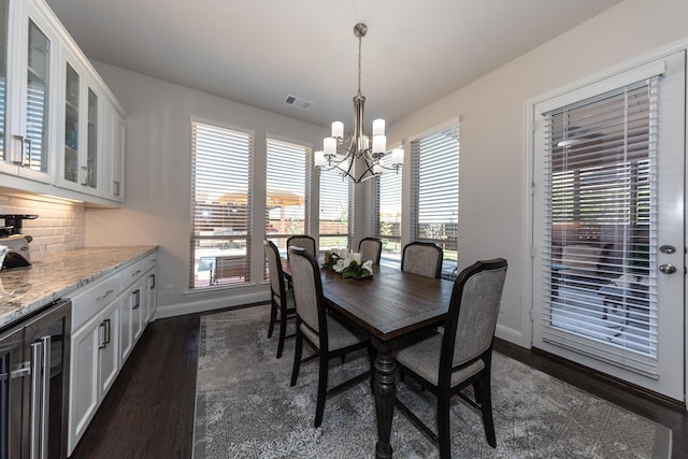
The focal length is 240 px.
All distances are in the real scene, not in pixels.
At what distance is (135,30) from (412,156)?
3.43 meters

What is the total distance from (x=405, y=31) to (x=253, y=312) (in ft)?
11.8

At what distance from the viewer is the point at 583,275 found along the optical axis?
2.12 meters

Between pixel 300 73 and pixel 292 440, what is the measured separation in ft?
11.0

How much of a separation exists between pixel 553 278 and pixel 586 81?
1.75 metres

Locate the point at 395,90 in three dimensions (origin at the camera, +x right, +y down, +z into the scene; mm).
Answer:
(661, -1795, 3148)

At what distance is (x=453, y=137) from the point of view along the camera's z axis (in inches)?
127

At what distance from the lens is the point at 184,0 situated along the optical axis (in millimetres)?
1927

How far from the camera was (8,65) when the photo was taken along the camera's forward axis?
124cm

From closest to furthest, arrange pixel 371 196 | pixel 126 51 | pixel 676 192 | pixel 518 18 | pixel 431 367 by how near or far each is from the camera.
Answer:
pixel 431 367, pixel 676 192, pixel 518 18, pixel 126 51, pixel 371 196

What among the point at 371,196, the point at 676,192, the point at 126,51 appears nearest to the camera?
the point at 676,192

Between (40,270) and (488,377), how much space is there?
8.87 ft

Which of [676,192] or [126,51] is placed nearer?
[676,192]

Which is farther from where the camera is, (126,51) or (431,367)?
(126,51)

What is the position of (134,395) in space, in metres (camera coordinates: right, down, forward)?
(-1.49, 1.18, 1.73)

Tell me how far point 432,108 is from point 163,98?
3552 millimetres

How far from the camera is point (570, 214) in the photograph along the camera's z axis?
2201 millimetres

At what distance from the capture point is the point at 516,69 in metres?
2.54

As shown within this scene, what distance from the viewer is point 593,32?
6.67 feet

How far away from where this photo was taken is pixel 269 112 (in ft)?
12.4

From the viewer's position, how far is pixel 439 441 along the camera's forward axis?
122cm

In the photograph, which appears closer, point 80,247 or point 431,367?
point 431,367

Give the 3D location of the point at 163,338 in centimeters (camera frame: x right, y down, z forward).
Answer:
(-189, 114, 255)
